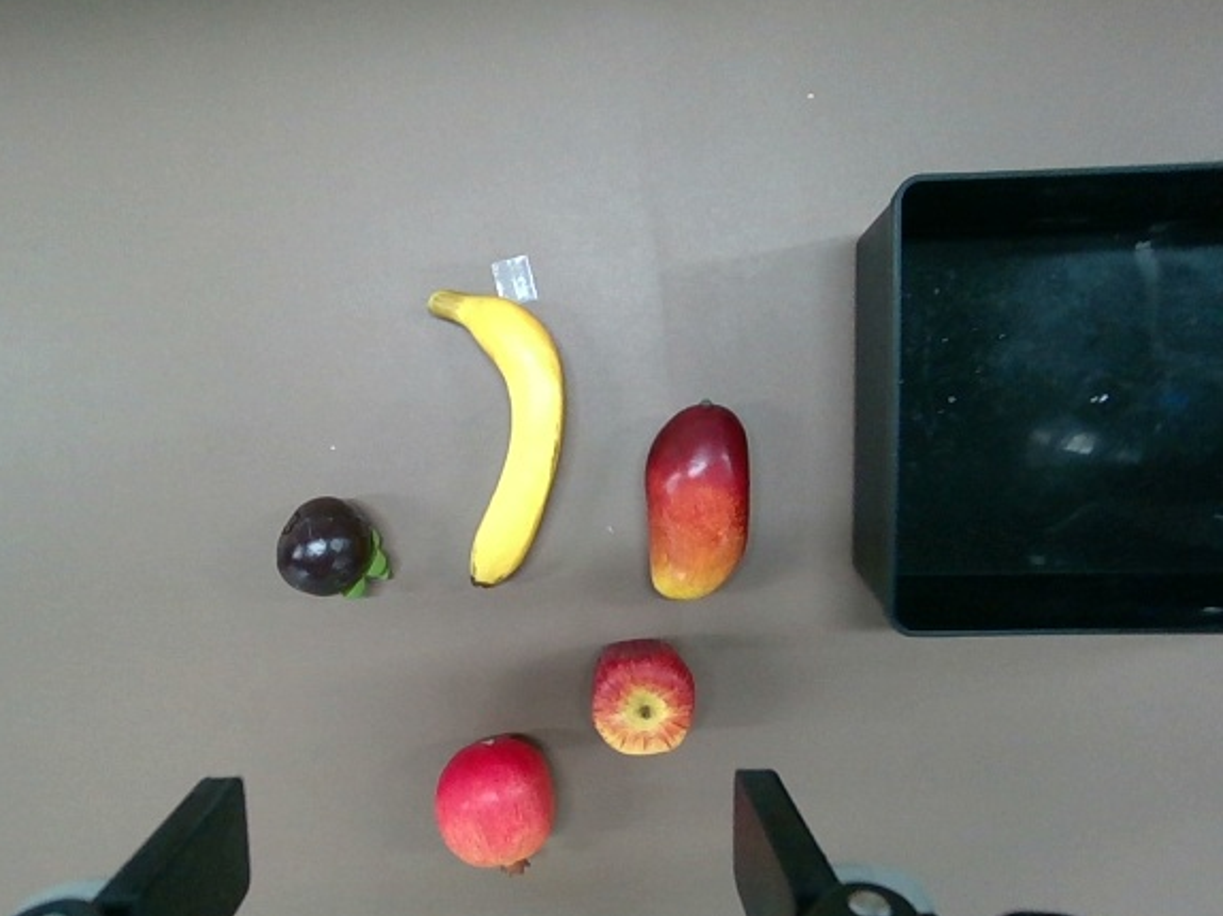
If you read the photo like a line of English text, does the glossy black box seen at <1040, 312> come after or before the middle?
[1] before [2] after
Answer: [2]
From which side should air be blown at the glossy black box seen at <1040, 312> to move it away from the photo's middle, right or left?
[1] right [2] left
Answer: [2]
